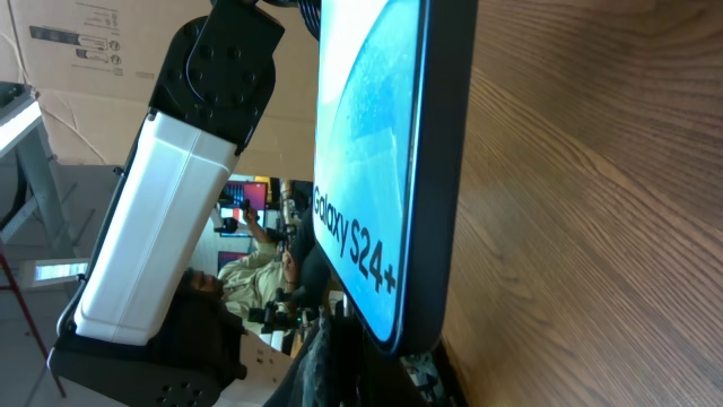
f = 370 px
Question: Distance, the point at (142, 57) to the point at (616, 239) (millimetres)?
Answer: 774mm

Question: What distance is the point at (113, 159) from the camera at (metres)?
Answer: 0.739m

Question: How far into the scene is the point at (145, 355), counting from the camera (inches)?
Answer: 10.7in

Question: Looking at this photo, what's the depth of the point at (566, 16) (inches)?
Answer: 14.8in

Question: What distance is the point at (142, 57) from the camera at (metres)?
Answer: 0.670m

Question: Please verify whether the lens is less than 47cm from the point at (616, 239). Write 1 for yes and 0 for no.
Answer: 1

